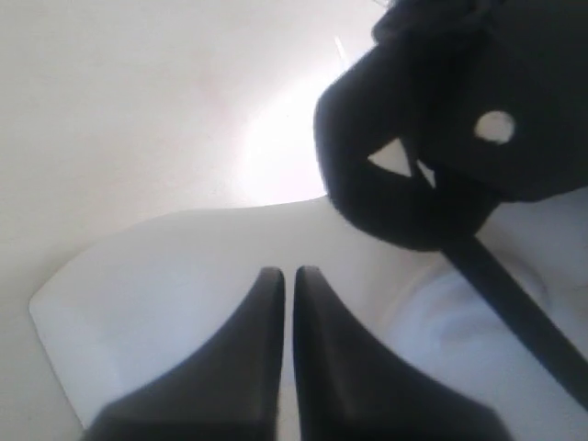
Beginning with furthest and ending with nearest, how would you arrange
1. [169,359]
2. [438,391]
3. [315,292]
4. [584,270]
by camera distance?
1. [169,359]
2. [584,270]
3. [315,292]
4. [438,391]

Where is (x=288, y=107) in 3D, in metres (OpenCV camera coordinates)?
(-0.005, -0.131, 0.635)

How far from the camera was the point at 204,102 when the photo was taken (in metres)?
0.482

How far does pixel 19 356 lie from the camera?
0.259m

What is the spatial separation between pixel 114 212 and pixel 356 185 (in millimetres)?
264

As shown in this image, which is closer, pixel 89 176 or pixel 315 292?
pixel 315 292

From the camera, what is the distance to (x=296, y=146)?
2.057 ft

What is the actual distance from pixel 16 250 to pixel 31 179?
1.94 inches

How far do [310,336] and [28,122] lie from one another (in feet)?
0.982

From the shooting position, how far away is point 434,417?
2.10 inches

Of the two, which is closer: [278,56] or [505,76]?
[505,76]

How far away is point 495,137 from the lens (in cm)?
12.5

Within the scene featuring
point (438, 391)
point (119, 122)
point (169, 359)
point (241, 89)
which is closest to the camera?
point (438, 391)

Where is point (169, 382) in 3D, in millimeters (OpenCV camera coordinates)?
(-17, 26, 64)

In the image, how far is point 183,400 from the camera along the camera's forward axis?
5.7cm

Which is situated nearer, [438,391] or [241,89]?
[438,391]

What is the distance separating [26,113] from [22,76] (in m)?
0.028

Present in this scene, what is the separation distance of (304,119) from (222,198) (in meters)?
0.254

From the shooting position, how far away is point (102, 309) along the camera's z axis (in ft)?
0.830

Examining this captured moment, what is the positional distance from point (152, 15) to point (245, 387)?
0.465 m

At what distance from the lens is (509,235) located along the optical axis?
157 millimetres

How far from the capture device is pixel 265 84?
598 millimetres

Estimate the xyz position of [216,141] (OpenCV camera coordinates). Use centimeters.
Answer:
(-8.0, -6.2, 48.0)
